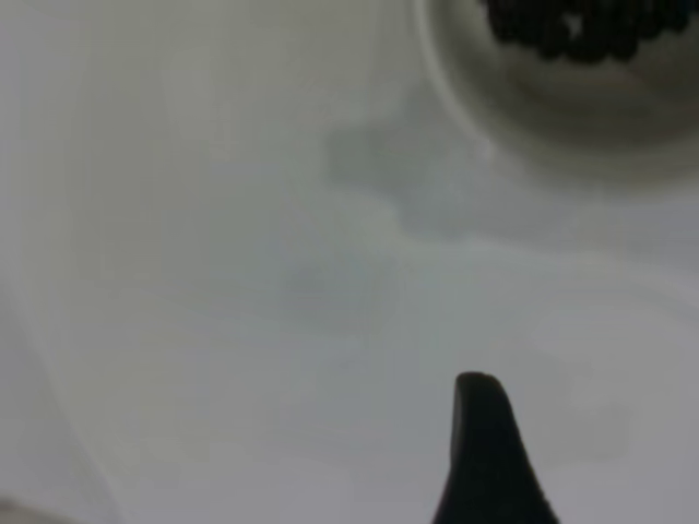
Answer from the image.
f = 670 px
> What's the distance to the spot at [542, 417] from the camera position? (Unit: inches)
Roughly 11.5 in from the viewpoint.
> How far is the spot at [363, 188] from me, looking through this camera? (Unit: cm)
It's 25.2 cm away.
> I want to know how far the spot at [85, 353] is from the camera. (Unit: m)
Somewhere near 0.326 m.
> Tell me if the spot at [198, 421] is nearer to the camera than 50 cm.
yes
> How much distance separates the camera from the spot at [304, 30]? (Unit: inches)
It's about 8.9 in away.
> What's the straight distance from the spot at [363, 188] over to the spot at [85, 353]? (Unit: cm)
The distance is about 16.8 cm.
